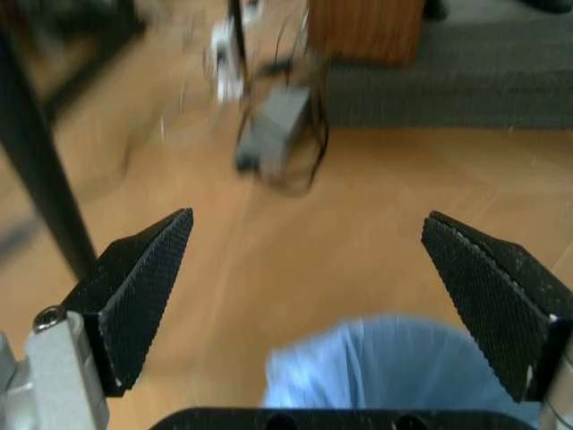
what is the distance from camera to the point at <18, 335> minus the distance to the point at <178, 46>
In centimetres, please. -80.0 cm
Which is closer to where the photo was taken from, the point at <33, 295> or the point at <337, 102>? The point at <33, 295>
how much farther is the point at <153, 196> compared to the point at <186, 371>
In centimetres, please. 28.0 cm
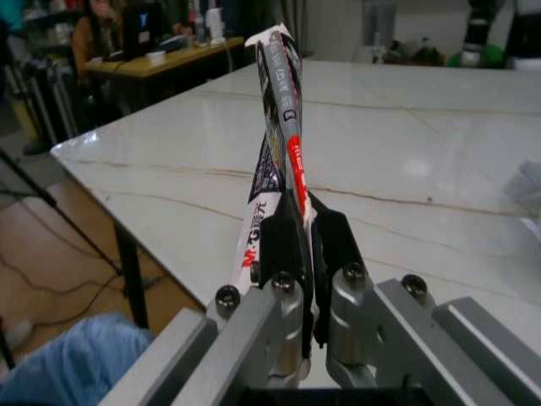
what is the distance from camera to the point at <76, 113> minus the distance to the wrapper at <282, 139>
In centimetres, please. 220.5 cm
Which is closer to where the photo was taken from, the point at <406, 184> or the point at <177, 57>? The point at <406, 184>
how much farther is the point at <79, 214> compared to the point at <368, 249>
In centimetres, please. 173.3 cm
